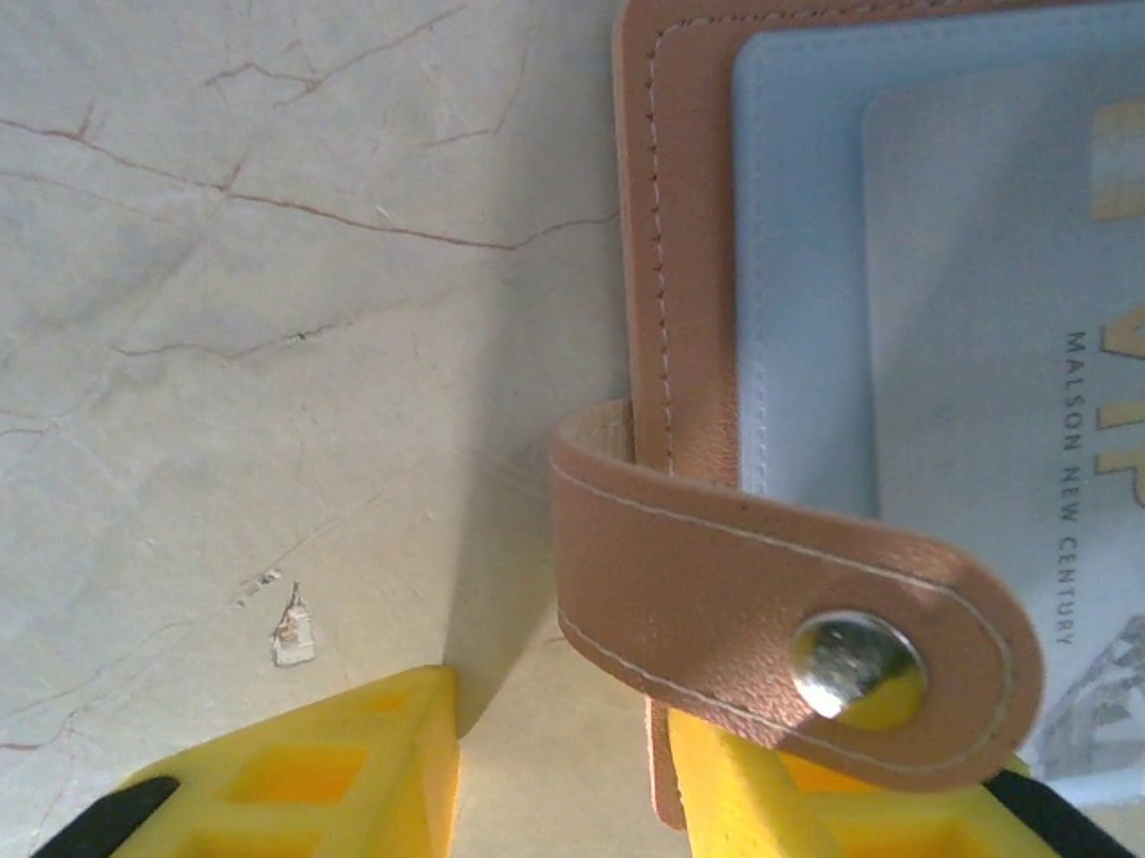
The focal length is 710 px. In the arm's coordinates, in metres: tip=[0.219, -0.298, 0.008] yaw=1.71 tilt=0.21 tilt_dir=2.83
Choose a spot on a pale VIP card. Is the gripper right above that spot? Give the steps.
Pale VIP card: at (1004, 183)
Where the gripper would land: (568, 697)
Gap right in the picture ≈ 0.041 m
Gap up in the picture ≈ 0.064 m
Picture right, in the arm's axes = (cos(yaw), sin(yaw)) = (cos(1.71), sin(1.71)) = (-0.139, 0.990)
Picture up, in the arm's axes = (-sin(yaw), cos(yaw)) = (-0.990, -0.139)
Move = gap right × picture right + gap up × picture up = 0.041 × (-0.139, 0.990) + 0.064 × (-0.990, -0.139) = (-0.069, 0.032) m
Goal = tip + move = (0.219, -0.298) + (-0.069, 0.032) = (0.150, -0.266) m
Length of the move = √((-0.069)² + 0.032²) = 0.076 m
Lined up (within 0.02 m)? 0.076 ≥ 0.02, so no
